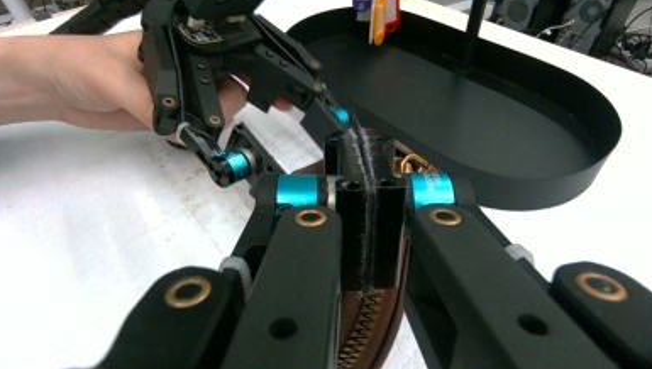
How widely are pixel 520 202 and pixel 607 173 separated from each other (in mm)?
82

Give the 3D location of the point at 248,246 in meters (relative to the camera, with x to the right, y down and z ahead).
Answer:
(-0.016, 0.013, 0.077)

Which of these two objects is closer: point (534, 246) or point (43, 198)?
point (534, 246)

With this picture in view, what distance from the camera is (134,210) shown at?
9.71 inches

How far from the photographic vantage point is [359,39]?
15.92 inches

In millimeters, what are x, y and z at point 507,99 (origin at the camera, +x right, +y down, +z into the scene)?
(157, -74, 317)

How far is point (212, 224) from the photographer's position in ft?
0.77

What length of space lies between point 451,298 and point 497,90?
31.4 cm

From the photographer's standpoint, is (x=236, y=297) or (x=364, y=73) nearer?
(x=236, y=297)

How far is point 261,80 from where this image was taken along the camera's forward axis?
227mm

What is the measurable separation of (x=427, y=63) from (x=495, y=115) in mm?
98

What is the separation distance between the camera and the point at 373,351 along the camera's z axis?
0.11 m

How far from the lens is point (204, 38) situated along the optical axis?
19.8cm

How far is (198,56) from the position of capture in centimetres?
19.7

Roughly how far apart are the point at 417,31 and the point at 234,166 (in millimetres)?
289

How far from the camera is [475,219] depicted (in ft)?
0.24

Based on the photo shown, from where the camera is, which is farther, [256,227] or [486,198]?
[486,198]

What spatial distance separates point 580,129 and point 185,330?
320 millimetres

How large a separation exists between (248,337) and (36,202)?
28.4cm

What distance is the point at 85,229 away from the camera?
23.7 cm

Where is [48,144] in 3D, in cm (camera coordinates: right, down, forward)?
(-22.9, -3.3, 30.1)

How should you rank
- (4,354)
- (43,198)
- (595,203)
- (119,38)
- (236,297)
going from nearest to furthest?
1. (236,297)
2. (4,354)
3. (119,38)
4. (595,203)
5. (43,198)

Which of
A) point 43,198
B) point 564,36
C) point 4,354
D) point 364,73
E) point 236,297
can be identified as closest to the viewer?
point 236,297
